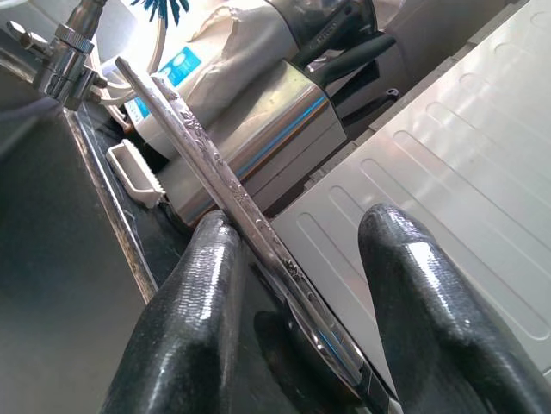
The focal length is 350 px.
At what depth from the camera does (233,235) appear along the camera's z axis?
81 millimetres

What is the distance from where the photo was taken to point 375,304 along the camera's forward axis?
8.5cm

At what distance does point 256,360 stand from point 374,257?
29.2cm

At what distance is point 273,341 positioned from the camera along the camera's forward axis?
40.2 centimetres

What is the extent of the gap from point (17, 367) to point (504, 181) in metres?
0.678

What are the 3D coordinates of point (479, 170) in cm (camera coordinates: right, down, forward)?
(34.1, -6.9, 57.8)

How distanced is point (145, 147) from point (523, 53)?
0.652 metres

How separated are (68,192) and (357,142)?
0.502 meters

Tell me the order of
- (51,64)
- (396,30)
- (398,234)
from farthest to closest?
(396,30) > (51,64) > (398,234)

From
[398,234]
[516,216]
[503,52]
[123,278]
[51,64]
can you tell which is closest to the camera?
[398,234]

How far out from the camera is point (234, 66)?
1.335ft

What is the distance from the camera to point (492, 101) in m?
0.595

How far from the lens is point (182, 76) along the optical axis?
1.381ft

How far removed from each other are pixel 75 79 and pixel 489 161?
602 millimetres

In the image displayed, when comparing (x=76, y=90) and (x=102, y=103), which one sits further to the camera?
(x=102, y=103)

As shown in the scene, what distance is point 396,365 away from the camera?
0.073m

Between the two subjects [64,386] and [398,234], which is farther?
[64,386]

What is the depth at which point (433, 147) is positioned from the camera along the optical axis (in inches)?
24.12

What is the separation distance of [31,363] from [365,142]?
58.5cm

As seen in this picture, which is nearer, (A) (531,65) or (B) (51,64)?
(B) (51,64)

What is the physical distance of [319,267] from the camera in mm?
617

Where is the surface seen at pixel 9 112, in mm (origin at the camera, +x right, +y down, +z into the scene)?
(-305, -112, 383)

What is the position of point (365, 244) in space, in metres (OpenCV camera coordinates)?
(0.023, 0.009, 0.092)
